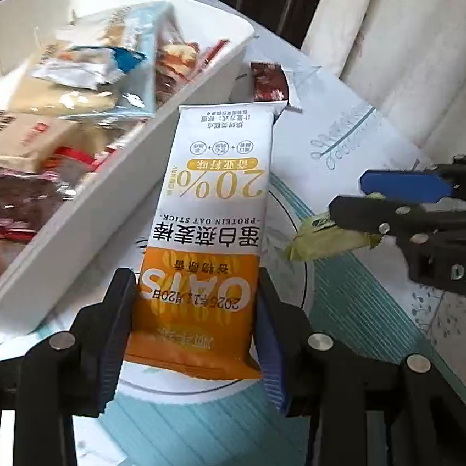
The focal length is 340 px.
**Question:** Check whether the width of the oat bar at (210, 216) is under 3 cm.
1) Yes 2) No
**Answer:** 2

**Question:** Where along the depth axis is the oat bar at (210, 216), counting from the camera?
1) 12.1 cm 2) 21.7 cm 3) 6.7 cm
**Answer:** 1

